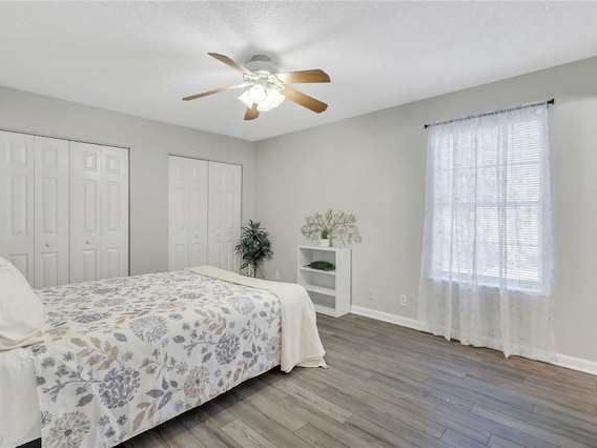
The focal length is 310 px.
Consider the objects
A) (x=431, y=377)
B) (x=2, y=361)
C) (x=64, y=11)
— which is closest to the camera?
(x=2, y=361)

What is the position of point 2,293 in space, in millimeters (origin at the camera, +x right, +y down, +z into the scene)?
(-1484, 350, 1576)

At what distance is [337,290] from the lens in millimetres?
4034

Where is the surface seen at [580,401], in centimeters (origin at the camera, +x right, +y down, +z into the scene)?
(200, 125, 218)

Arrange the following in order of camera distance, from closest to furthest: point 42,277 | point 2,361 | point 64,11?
point 2,361 < point 64,11 < point 42,277

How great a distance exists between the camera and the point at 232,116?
13.4 ft

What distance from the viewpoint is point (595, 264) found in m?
2.54

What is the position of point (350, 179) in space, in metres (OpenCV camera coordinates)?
(0.71, -0.61, 4.21)

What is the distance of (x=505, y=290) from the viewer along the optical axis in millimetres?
2890

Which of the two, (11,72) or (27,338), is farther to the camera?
(11,72)

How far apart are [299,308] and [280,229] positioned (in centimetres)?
254

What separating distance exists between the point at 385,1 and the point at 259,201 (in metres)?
3.94

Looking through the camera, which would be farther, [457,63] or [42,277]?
[42,277]

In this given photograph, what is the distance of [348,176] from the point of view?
166 inches

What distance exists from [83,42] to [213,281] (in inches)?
86.5

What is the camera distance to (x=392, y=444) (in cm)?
178

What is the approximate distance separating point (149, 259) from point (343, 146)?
3.05 meters

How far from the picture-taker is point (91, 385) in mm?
1612

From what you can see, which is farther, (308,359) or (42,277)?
(42,277)

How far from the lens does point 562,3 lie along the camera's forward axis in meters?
1.88

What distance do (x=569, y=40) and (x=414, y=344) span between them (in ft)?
9.34

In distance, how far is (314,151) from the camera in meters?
4.63

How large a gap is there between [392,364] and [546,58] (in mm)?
2891
